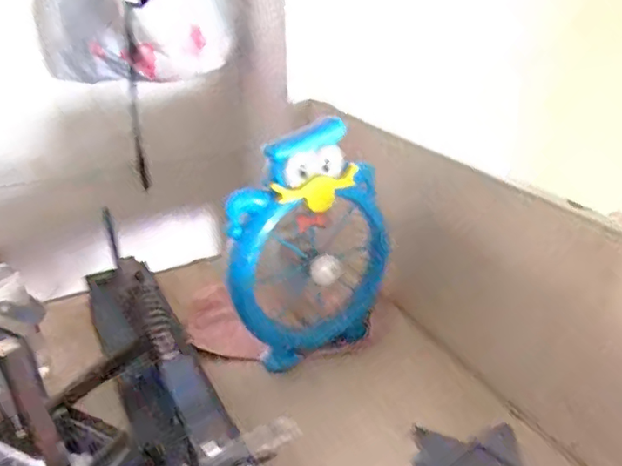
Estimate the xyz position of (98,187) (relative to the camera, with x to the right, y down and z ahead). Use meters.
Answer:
(-0.524, -0.111, 1.366)

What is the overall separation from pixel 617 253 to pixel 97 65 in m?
0.920

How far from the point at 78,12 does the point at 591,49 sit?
1.545 m

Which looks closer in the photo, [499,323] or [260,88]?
[499,323]

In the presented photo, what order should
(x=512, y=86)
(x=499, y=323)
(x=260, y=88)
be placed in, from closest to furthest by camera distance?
1. (x=499, y=323)
2. (x=260, y=88)
3. (x=512, y=86)

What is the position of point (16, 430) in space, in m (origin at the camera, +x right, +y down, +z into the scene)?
(-0.227, 0.153, 0.425)

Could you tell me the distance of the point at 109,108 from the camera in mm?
1185

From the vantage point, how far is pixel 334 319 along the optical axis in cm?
77.0

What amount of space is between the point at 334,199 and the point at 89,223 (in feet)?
3.038

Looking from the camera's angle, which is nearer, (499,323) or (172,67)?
(499,323)

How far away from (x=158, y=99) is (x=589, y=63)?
4.612 feet

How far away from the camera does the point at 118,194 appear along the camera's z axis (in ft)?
4.610

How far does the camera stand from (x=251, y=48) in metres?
1.203

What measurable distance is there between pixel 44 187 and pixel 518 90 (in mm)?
1417

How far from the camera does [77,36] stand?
0.968m

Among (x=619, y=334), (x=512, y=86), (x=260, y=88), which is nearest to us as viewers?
(x=619, y=334)

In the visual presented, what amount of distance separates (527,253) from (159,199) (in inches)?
41.96

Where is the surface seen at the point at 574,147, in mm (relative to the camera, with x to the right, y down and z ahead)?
(947, -306, 2012)

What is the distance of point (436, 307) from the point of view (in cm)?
72.6

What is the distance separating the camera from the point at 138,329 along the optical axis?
0.635 meters

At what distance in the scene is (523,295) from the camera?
64.5cm

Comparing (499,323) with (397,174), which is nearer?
(499,323)

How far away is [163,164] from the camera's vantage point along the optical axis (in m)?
1.380
